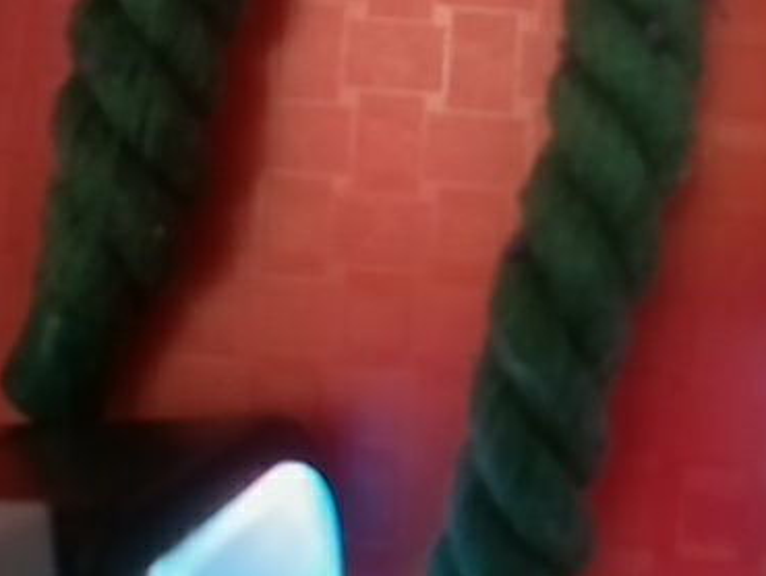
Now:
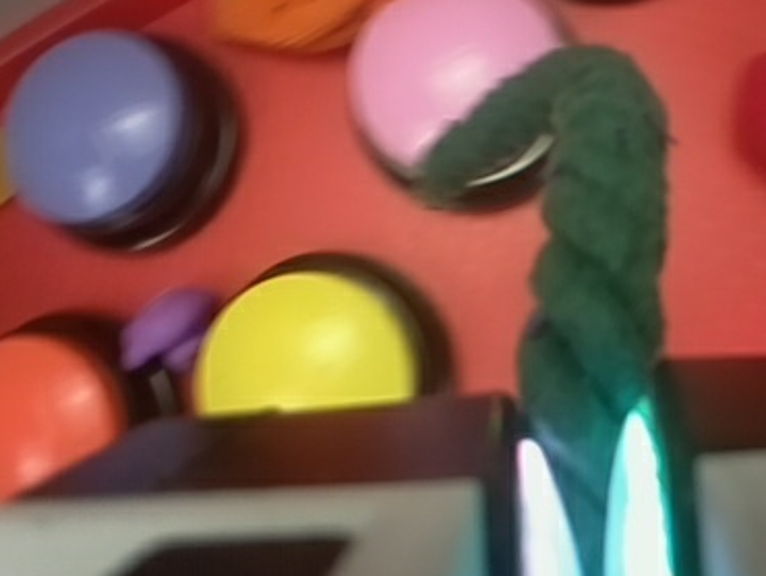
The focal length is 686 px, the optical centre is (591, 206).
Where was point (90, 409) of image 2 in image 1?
out of view
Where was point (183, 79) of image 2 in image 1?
out of view
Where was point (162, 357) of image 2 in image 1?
out of view
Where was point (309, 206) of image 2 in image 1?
out of view
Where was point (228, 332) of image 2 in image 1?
out of view
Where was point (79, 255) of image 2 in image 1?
out of view
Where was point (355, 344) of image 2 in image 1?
out of view
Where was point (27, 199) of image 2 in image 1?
out of view
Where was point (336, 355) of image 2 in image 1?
out of view
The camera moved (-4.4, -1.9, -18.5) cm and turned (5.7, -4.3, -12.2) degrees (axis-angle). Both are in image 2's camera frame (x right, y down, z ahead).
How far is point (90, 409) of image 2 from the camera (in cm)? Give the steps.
Match in image 1: out of view, so can't triangulate
Depth ≈ 21.7 cm
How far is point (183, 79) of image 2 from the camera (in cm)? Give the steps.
Match in image 1: out of view, so can't triangulate
Depth ≈ 24.4 cm
